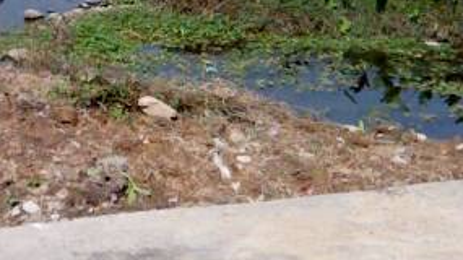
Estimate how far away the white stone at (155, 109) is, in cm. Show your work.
Edge pixels: (137, 99), (175, 118)
Real span ≈ 32.7 cm
Span in pixels = √((175 - 137)² + (118 - 99)²) = 42 px
Focal length ≈ 1250 px
Distance = focal length × real span / span in pixels = 1250 × 32.7 / 42 = 973.2 cm
